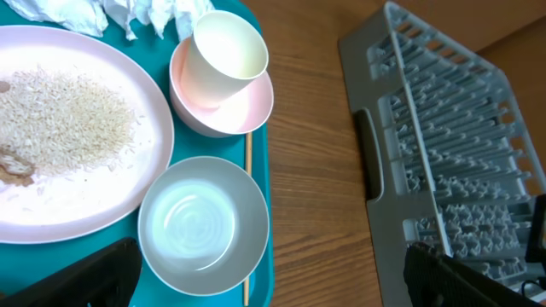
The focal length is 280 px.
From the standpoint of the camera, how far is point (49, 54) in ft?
0.811

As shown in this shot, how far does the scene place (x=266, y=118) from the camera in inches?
12.15

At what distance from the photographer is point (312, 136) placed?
1.360ft

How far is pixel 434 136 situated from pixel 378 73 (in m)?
0.147

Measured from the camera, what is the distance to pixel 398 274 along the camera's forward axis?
377mm

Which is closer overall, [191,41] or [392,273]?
[191,41]

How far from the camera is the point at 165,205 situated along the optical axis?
26.7cm

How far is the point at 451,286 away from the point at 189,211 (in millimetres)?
247

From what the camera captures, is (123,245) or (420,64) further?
(420,64)

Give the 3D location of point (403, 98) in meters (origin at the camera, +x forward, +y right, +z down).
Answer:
(0.412, 0.193, -0.084)

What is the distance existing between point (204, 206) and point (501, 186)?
620 millimetres

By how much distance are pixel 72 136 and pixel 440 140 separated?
52.7cm

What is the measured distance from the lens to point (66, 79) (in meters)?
0.250

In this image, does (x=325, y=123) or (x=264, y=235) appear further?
(x=325, y=123)

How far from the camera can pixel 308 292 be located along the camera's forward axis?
33.3cm

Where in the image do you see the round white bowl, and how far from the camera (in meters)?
(203, 223), 0.282 meters

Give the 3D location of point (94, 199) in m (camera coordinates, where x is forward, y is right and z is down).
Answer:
(0.239, -0.156, 0.040)
